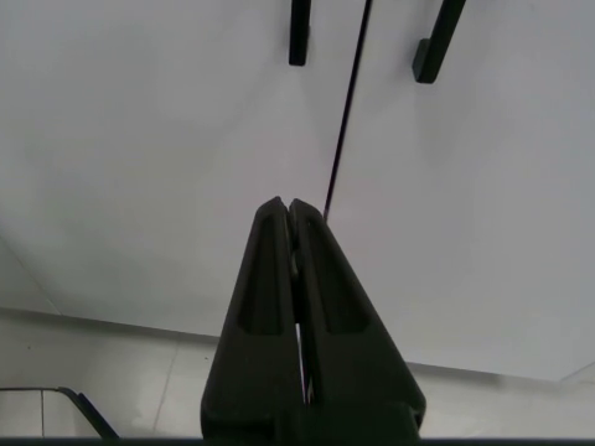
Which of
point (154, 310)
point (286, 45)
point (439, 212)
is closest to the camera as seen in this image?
point (286, 45)

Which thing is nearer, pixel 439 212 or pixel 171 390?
pixel 439 212

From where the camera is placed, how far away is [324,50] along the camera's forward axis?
0.229 metres

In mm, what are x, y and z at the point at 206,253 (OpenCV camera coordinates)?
(-99, 32, 426)

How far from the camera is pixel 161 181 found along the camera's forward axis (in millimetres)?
332

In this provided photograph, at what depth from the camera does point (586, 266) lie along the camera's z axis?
15.37 inches

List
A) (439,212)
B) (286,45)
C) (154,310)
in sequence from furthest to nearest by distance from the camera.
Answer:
1. (154,310)
2. (439,212)
3. (286,45)

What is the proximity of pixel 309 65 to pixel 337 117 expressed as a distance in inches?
1.66

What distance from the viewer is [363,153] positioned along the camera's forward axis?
292mm

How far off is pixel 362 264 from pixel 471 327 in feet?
0.644

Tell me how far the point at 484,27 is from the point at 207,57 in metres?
0.150

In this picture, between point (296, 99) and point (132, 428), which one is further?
point (132, 428)

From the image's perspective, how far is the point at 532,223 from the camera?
0.343 meters

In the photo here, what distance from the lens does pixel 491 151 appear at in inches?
11.03

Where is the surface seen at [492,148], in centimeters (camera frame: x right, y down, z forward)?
(12.7, -4.9, 27.7)

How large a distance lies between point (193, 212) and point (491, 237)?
261mm

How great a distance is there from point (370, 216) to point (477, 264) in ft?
0.414

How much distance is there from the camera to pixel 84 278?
500 mm

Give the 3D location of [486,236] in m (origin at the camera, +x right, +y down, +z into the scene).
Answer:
(0.159, 0.011, 0.358)

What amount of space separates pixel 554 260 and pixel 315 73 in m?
0.289

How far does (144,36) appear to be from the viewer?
227 mm

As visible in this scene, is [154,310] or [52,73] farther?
[154,310]

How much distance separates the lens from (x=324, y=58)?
0.766ft
